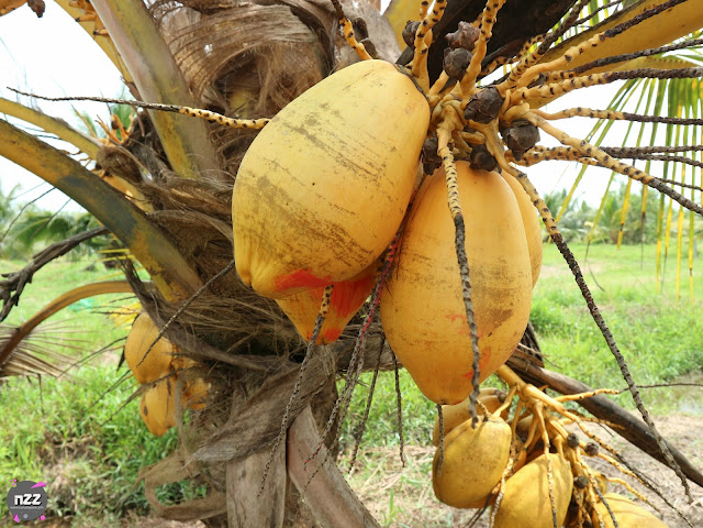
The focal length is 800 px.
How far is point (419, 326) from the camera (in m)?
0.765
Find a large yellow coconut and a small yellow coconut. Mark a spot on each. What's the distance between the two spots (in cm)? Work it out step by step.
Large yellow coconut: at (328, 179), depth ≈ 72.0 cm
Small yellow coconut: at (439, 285), depth ≈ 75.2 cm
Gap across the image ≈ 14.0 cm
Depth gap = 75.2 - 72.0 = 3.2 cm
Distance = sqrt(gap across the image^2 + depth gap^2) = sqrt(14.0^2 + 3.2^2) = 14.4 cm
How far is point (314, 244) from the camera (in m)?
0.731
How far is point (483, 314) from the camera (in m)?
0.755
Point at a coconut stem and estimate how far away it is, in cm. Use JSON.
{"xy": [461, 259], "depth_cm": 64.0}
